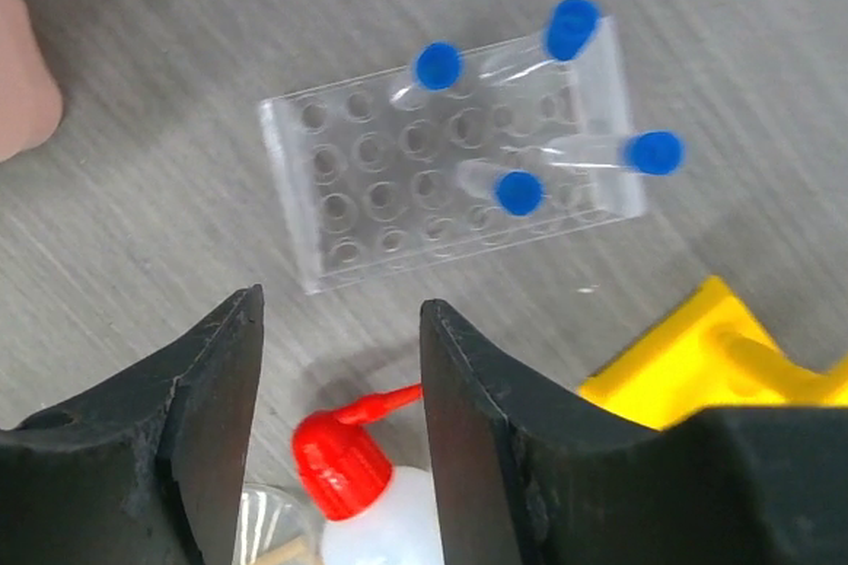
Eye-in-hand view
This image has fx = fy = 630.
direction to move the lid near x=337, y=453 to reach the blue cap near x=573, y=22, left or right: right
Vertical direction in the photo, the lid near x=337, y=453 to the blue cap near x=573, y=22: up.
